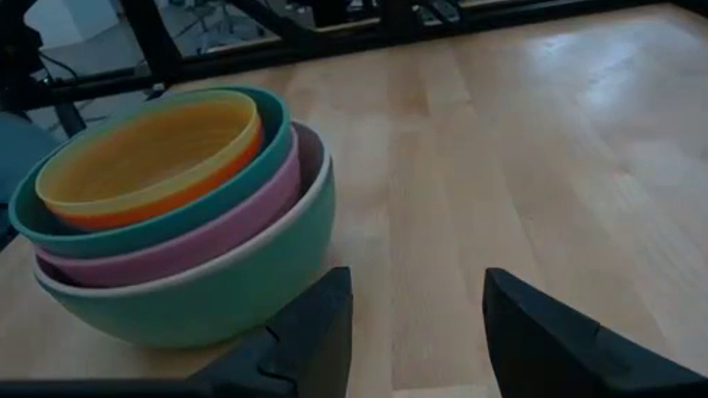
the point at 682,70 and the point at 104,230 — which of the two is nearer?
the point at 104,230

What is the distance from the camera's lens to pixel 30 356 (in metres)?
0.282

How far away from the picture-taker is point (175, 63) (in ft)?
2.337

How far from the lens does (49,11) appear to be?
10.467 ft

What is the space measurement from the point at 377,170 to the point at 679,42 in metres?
0.379

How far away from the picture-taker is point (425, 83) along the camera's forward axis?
0.523m

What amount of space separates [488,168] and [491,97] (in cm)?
13.8

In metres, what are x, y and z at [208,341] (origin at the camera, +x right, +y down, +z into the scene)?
(-0.075, 0.073, 0.235)

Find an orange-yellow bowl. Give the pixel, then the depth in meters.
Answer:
(156, 159), 0.303 meters

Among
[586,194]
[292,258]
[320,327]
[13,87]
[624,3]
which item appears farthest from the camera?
[13,87]

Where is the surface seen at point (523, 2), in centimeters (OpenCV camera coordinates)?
(25.5, -29.6, 68.3)

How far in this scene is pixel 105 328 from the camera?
0.221 metres

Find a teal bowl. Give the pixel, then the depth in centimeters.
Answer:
(140, 229), 19.9 centimeters

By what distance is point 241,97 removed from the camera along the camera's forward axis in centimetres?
27.9

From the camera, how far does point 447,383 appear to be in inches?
8.34

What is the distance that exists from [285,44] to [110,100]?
0.982ft

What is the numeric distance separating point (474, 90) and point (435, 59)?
12.1cm

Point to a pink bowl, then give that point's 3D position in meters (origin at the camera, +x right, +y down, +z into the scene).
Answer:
(219, 222), at (-0.061, 0.011, 0.208)

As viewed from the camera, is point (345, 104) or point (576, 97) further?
point (345, 104)

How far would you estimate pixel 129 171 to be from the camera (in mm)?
293
